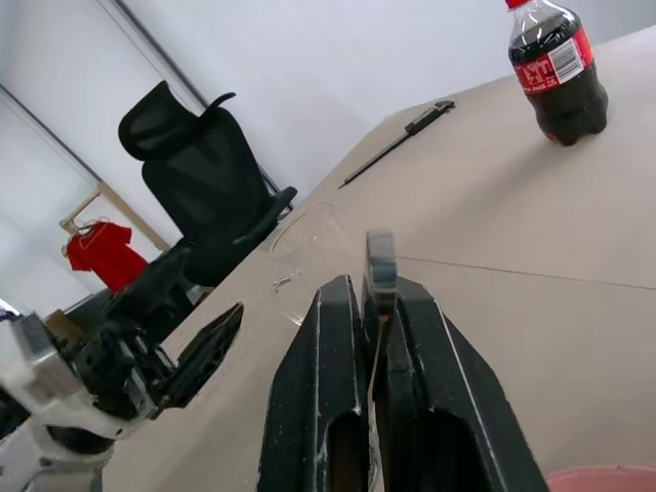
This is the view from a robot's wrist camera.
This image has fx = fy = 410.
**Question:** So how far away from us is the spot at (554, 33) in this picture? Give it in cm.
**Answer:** 33.9 cm

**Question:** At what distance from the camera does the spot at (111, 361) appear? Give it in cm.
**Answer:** 26.7 cm

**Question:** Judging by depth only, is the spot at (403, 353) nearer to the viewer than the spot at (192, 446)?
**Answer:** Yes

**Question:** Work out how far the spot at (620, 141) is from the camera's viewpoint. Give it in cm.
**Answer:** 34.8 cm

